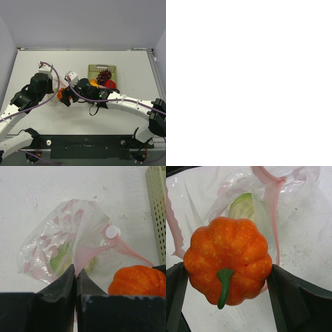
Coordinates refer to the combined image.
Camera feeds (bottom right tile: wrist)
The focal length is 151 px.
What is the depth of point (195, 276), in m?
0.124
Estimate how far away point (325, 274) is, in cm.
29.4
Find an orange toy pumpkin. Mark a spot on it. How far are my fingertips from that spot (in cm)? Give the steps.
Where the fingertips would meet: pixel (227, 267), depth ≈ 14.9 cm
Orange toy pumpkin: pixel (228, 257), depth ≈ 12.0 cm
Ahead = object depth - fingertip depth = 12.0 - 14.9 = -2.9 cm
Right of the fingertips ≈ 0.2 cm
Down from the fingertips ≈ -1.1 cm
Total distance = √(ahead² + right² + down²) = √((-2.9)² + 0.2² + (-1.1)²) = 3.1 cm
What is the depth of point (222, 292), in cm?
11.2
